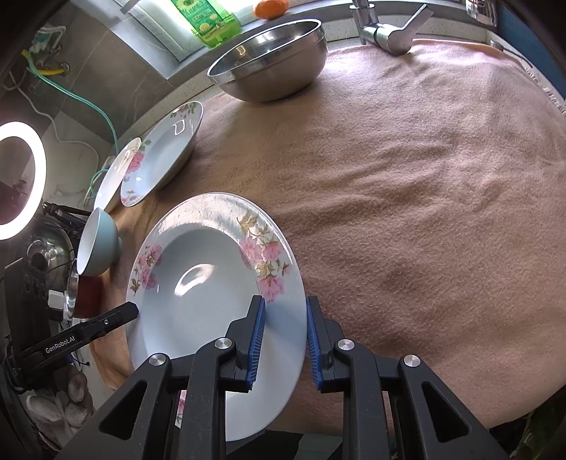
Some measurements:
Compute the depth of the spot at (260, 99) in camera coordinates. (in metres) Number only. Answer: 0.199
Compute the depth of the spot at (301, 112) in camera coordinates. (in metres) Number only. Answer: 0.191
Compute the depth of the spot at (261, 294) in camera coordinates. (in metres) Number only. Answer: 0.125
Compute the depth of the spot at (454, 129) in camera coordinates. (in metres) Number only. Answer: 0.124
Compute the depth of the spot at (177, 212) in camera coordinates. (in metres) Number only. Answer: 0.180
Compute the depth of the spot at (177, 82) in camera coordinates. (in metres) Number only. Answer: 0.378
